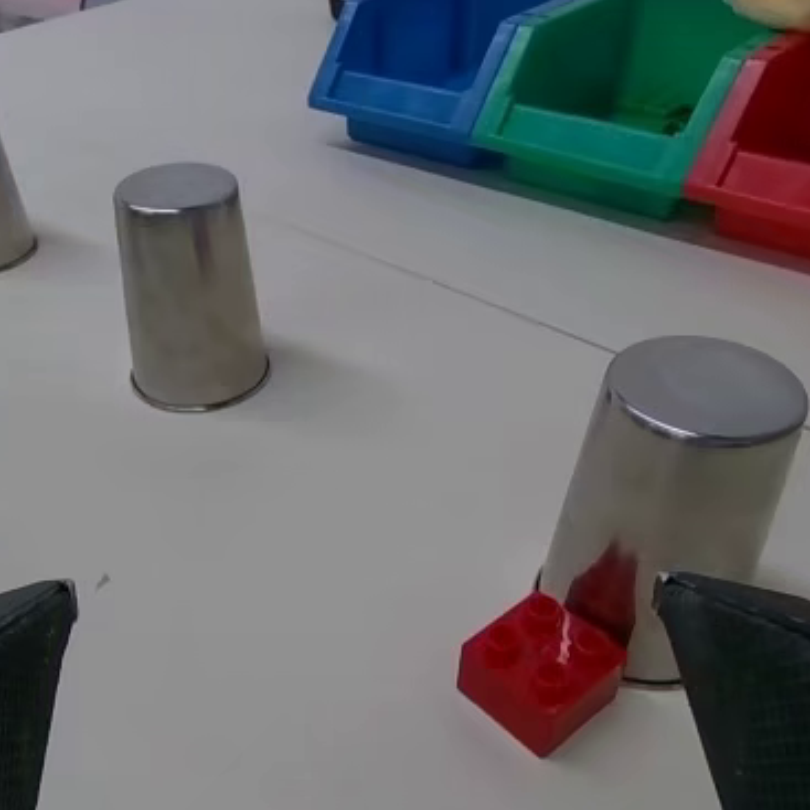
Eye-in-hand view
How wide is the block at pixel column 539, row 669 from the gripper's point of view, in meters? Somewhere near 0.034 m.
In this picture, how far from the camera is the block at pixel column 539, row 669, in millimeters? 211 mm from the camera.
